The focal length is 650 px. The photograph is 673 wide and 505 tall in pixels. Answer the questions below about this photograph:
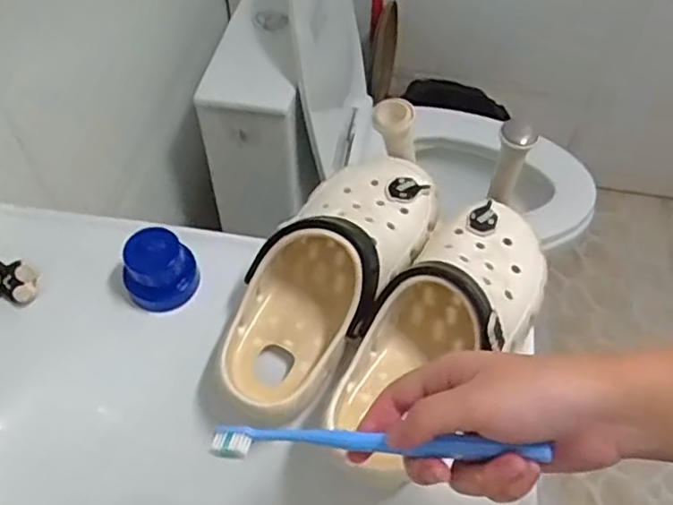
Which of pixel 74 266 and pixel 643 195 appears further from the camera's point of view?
pixel 643 195

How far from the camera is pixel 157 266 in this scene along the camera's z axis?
525mm

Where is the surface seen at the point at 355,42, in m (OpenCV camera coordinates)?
(0.037, -0.403, 1.247)

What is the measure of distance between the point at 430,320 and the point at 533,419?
0.240 metres

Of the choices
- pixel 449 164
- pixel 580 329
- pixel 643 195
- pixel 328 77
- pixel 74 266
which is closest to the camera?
pixel 74 266

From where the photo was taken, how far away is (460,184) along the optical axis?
4.707ft

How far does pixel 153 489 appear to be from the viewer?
1.728ft

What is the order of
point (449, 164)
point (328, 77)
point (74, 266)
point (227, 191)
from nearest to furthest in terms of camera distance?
point (74, 266)
point (227, 191)
point (328, 77)
point (449, 164)

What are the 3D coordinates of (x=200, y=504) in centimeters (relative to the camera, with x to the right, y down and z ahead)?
(-11.1, 20.5, 52.8)

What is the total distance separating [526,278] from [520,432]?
0.757ft

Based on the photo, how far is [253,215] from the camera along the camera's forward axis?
1059 mm

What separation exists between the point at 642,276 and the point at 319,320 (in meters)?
1.320

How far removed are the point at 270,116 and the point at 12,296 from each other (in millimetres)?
492

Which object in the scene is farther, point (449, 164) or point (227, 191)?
point (449, 164)

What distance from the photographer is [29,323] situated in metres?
0.536

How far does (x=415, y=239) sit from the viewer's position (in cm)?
53.3

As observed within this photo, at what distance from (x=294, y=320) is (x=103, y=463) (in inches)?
7.50

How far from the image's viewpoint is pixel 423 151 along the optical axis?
137.1 centimetres

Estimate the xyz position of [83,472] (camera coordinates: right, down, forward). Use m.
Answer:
(-0.201, 0.175, 0.518)

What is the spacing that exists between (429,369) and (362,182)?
24.6 cm

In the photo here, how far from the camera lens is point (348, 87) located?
1.288 m

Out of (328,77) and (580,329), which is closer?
(328,77)

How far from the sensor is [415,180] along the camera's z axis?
539 millimetres
